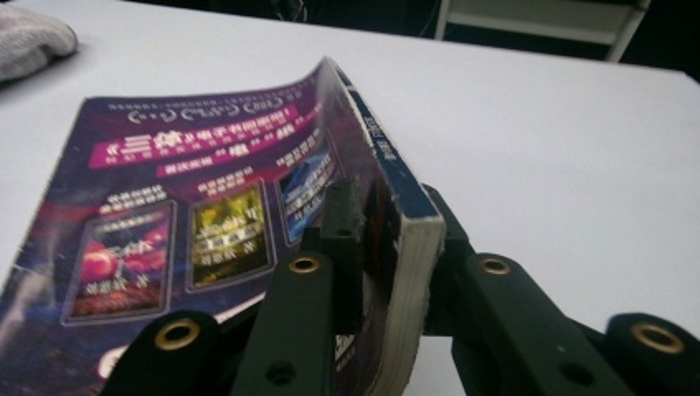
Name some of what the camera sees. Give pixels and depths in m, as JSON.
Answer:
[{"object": "towel", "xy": [28, 38], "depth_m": 0.283}, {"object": "book", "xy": [205, 190], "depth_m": 0.197}]

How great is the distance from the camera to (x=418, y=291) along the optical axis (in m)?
0.075

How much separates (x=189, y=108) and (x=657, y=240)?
301 millimetres

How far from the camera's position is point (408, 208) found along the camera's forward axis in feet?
0.240

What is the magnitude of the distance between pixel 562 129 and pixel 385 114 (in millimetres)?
131

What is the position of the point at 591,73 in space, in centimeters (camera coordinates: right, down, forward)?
(23.0, -11.8, 33.7)

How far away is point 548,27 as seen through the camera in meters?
1.596

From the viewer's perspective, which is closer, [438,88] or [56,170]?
[56,170]

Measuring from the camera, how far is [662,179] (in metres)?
0.225

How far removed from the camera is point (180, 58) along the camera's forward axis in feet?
1.119

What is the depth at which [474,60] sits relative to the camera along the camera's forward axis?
13.92 inches

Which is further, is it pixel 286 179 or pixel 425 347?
pixel 286 179

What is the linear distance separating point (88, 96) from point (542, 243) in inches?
13.46

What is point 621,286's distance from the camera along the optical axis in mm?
167

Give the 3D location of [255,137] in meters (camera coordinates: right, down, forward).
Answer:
(-0.061, -0.039, 0.234)

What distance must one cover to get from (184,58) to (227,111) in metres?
0.130

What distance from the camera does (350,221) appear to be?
0.082m

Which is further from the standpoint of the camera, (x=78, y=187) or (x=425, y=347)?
(x=78, y=187)
